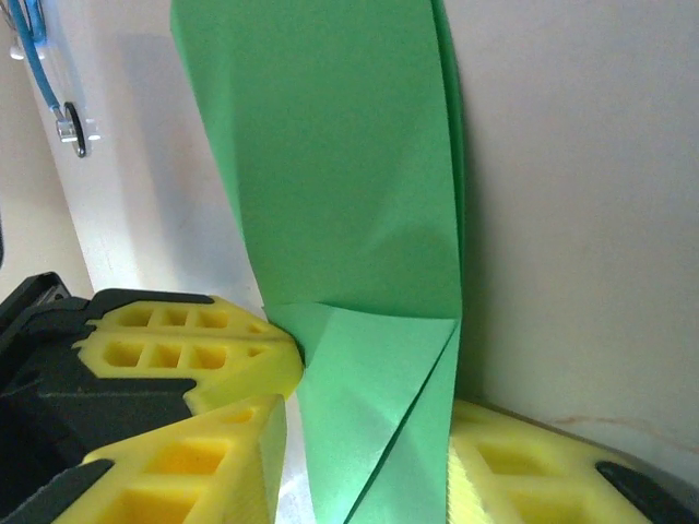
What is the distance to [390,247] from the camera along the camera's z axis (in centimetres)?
9.3

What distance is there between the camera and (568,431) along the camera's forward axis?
74 mm

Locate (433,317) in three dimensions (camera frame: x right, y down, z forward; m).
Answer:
(0.018, 0.011, 0.088)

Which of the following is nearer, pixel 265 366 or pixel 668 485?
pixel 668 485

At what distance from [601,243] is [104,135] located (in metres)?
0.321

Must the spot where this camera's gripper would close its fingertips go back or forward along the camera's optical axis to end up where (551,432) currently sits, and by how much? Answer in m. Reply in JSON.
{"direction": "back", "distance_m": 0.022}

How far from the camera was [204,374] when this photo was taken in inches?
4.73

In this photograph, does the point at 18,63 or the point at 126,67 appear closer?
the point at 126,67

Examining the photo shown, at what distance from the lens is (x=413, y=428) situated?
0.308ft

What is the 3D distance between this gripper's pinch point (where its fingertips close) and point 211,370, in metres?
0.050

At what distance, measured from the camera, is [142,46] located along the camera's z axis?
0.617 feet

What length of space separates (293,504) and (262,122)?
166 millimetres

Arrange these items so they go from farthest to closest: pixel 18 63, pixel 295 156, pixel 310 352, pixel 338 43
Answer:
pixel 18 63, pixel 310 352, pixel 295 156, pixel 338 43

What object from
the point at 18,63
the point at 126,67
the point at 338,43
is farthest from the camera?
the point at 18,63

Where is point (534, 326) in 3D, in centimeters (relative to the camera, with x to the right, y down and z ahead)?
(3.2, 1.1, 7.4)

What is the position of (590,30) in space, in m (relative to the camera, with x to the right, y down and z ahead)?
(0.032, -0.031, 0.056)

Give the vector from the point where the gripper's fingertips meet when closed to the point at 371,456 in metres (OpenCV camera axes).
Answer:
(0.005, 0.016, 0.016)

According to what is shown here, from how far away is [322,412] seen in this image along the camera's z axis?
0.128 m

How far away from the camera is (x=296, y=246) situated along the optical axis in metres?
0.124

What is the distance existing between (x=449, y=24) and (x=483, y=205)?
0.101 ft

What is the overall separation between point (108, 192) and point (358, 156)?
1.006 feet

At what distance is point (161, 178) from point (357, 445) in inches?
6.62

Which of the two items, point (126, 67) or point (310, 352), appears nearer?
point (310, 352)

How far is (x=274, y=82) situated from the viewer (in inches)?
4.30

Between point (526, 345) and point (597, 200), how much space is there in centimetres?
2.8

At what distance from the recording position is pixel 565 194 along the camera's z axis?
0.210 feet

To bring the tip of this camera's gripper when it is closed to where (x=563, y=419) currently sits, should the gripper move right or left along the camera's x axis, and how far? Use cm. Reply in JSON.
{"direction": "right", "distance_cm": 3.6}
